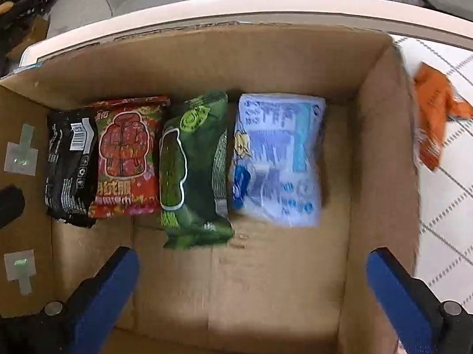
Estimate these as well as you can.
the blue packet @ <275, 177> grasp width = 6.3 cm
the green packet @ <194, 139> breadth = 5.2 cm
the green packet @ <194, 139> tip-to-tip length = 11.1 cm
